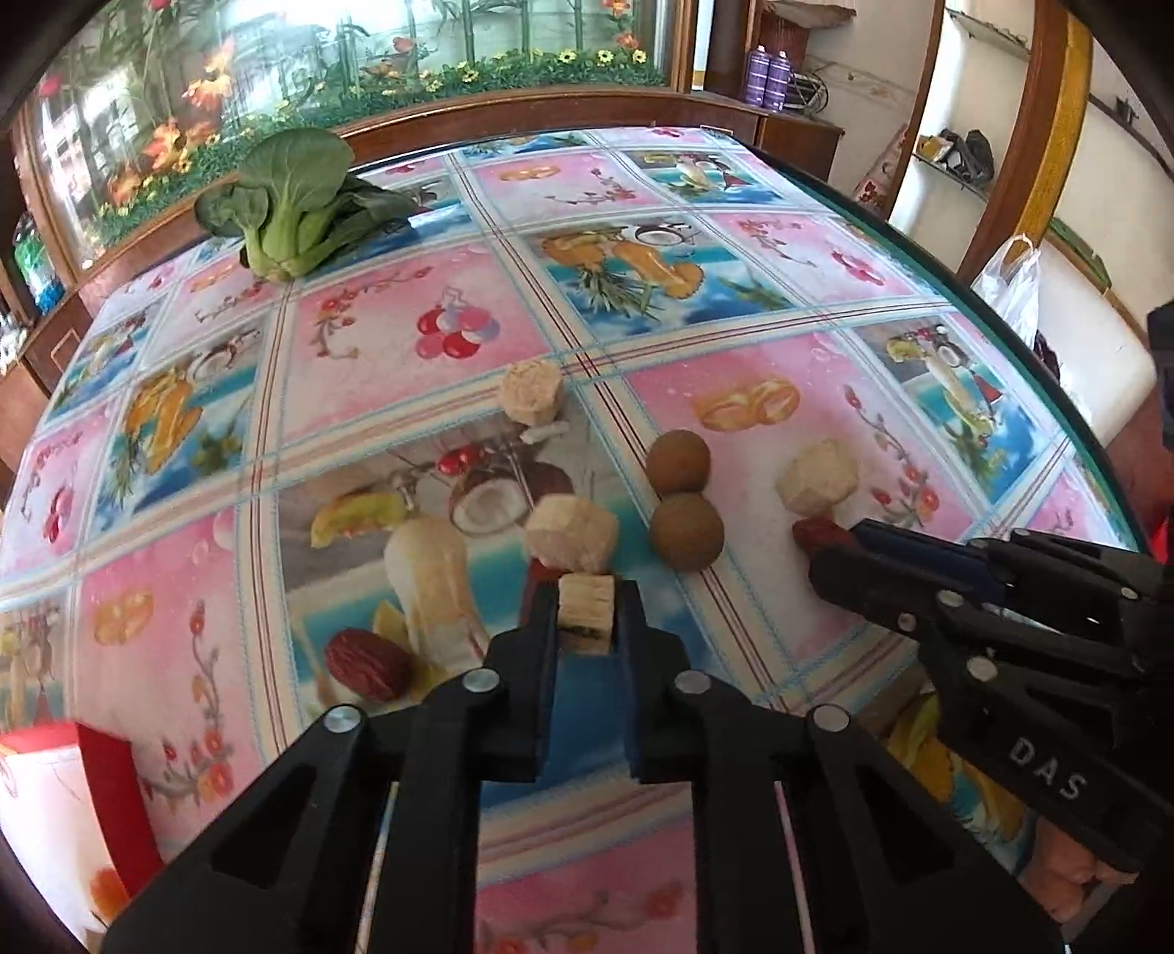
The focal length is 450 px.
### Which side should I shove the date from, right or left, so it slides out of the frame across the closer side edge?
right

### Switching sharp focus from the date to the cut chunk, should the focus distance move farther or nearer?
farther

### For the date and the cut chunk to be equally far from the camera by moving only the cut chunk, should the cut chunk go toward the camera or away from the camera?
toward the camera

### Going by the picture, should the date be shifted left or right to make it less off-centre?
right

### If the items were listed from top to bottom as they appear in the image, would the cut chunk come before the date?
yes

